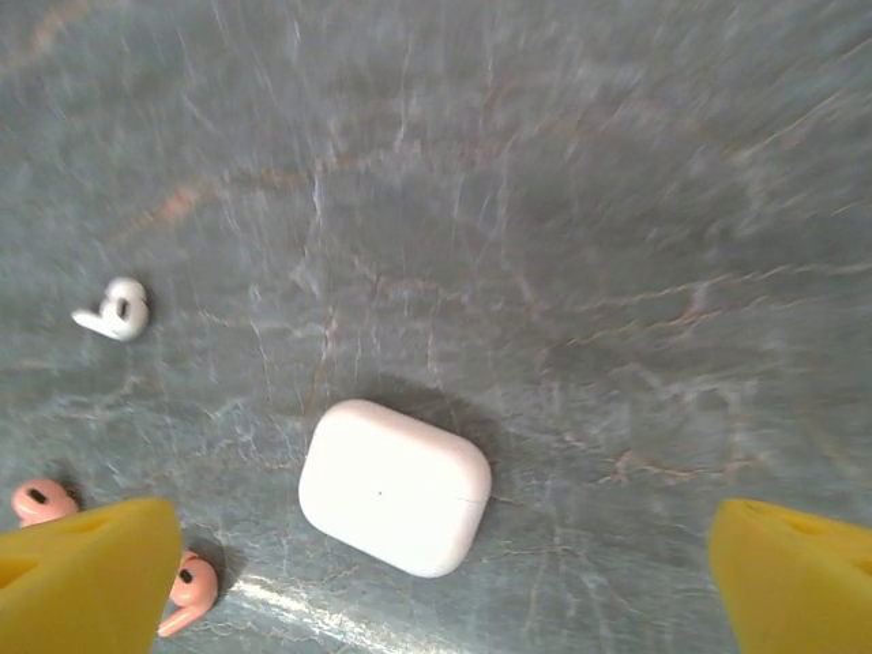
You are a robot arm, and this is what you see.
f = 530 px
With image rows numbered from the top starting at zero, is the row number of the white earbud near [116, 311] larger than that of the coral earbuds near [188, 590]?
no
Laying a cloth over one half of the frame, right or left, which half leaves the coral earbuds near [188, 590] covered?
left
